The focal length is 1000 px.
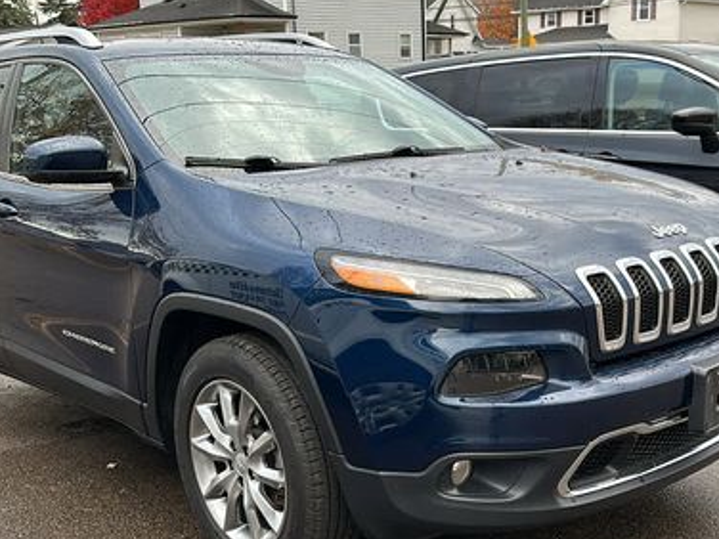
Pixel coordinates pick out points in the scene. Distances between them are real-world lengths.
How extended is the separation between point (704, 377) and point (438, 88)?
4.96 m

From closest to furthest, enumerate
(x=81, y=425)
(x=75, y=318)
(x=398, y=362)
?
(x=398, y=362)
(x=75, y=318)
(x=81, y=425)

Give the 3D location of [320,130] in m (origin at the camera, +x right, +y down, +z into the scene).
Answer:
(-0.15, -0.53, 3.84)

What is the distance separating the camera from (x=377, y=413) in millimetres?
2653

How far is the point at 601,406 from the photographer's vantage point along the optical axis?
2619mm

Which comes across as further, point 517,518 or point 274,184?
point 274,184

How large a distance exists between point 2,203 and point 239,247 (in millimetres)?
1591

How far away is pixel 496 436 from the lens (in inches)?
102

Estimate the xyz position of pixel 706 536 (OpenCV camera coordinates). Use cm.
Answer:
(119, 91, 336)

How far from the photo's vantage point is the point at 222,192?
125 inches

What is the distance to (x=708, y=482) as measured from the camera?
3787 millimetres

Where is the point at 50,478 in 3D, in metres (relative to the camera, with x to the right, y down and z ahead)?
(-1.29, 0.87, 4.17)

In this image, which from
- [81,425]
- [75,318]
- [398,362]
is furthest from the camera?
[81,425]

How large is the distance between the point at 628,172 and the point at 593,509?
1.47 meters

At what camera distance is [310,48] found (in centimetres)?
465

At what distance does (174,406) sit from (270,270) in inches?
28.9

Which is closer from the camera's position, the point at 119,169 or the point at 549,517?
the point at 549,517

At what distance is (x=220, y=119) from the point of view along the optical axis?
3.70 metres

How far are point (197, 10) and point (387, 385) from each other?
30206 mm

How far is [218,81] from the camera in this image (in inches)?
155

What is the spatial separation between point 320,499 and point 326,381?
0.36 meters

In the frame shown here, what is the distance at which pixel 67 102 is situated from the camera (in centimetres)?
399
